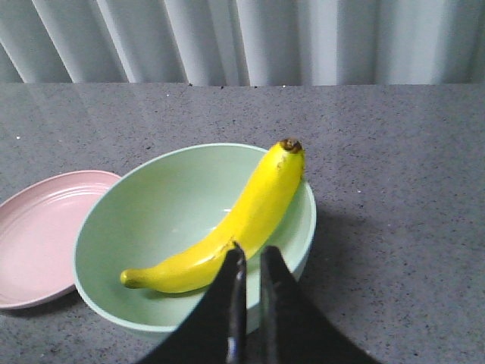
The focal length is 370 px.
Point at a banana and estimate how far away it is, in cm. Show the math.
Position in the image: (260, 208)
Edge pixels: (155, 290), (304, 166)
Apparent size = √((304 - 155)² + (290 - 166)²) = 194 px
True size ≈ 16.8 cm
Depth = focal length · true size / apparent size = 370 · 16.8 / 194 = 32.0 cm
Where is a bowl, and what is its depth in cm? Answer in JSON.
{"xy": [167, 204], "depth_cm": 38.5}
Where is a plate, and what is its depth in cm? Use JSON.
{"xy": [42, 218], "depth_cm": 47.6}
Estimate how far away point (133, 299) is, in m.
0.322
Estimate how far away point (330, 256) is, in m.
0.369
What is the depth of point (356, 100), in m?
0.580
